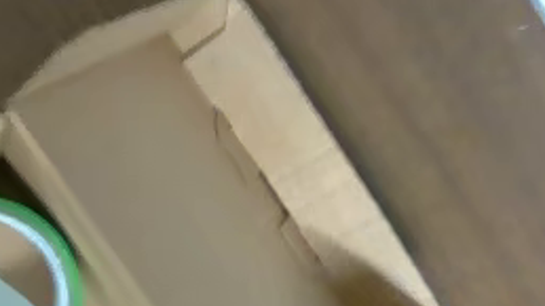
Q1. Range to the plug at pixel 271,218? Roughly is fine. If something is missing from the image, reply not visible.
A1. not visible

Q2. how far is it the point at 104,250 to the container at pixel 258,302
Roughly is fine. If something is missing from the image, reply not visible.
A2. 0.09 metres.

